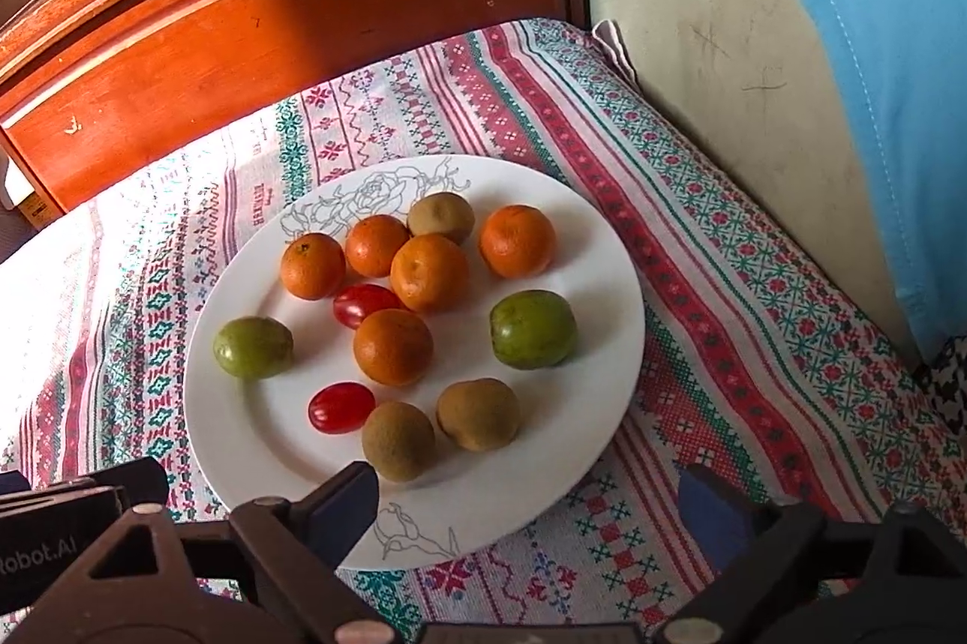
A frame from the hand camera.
Planning a pinch grasp: is the green fruit at pixel (533, 327) narrower than the 0.01 m finger gap? Reply YES or NO.
NO

For this image, determine the depth of the patterned cloth at pixel (767, 381).
0.203 m

Distance of the green fruit at pixel (533, 327) from the lens?
0.198 m

How far back from the lens is the white plate?
0.206 m

In three-dimensional space, how far apart are the white plate at pixel (254, 443) and the green fruit at pixel (533, 327)?
0.123 m

